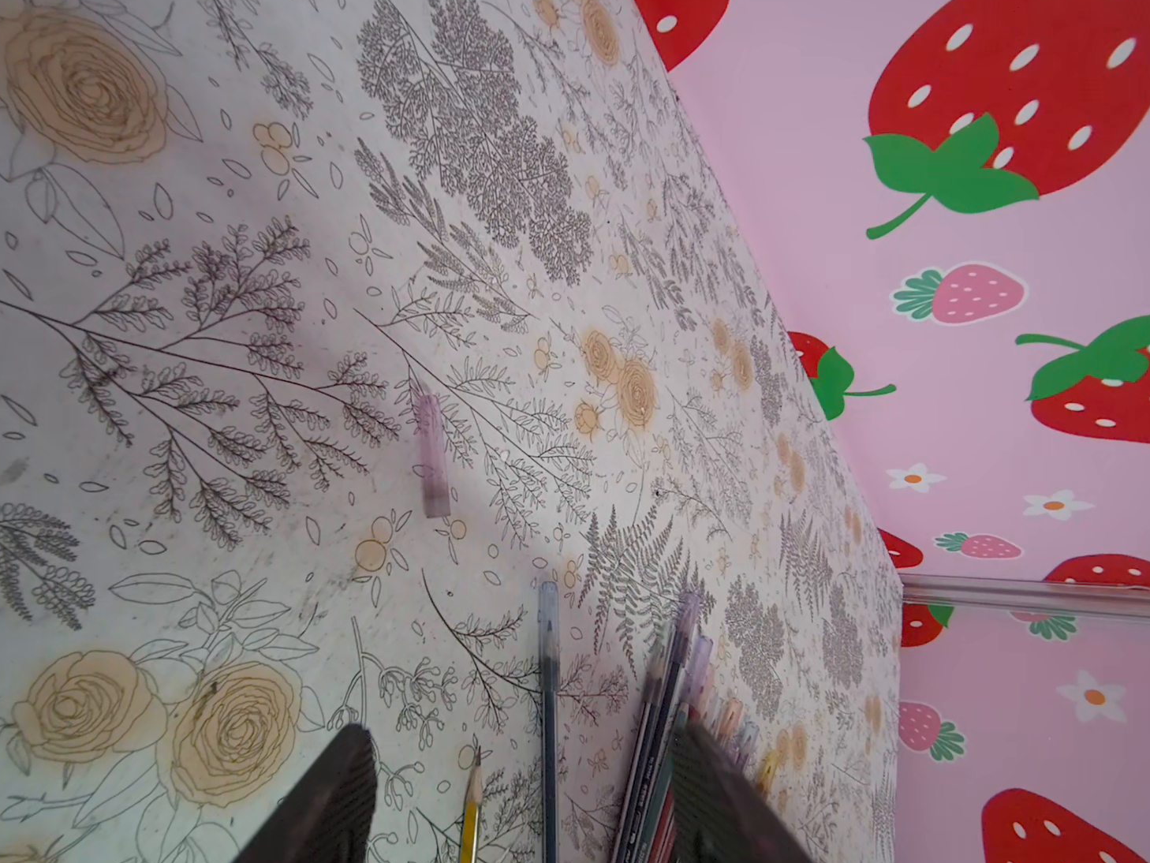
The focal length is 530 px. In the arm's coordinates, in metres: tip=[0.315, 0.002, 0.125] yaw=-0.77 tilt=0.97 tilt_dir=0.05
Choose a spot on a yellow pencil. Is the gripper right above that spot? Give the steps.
Yellow pencil: at (477, 790)
Going straight down, the gripper lands at: (285, 655)
Gap right in the image ≈ 0.081 m
Gap up in the image ≈ -0.061 m
Image right, in the arm's axes = (cos(yaw), sin(yaw)) = (cos(-0.77), sin(-0.77)) = (0.718, -0.696)
Image up, in the arm's axes = (-sin(yaw), cos(yaw)) = (0.696, 0.718)
Move = gap right × image right + gap up × image up = 0.081 × (0.718, -0.696) + (-0.061) × (0.696, 0.718) = (0.016, -0.100) m
New position = tip + move = (0.315, 0.002) + (0.016, -0.100) = (0.331, -0.098) m
Length of the move = √(0.016² + (-0.100)²) = 0.101 m
Lined up (within 0.02 m)? 0.101 ≥ 0.02, so no
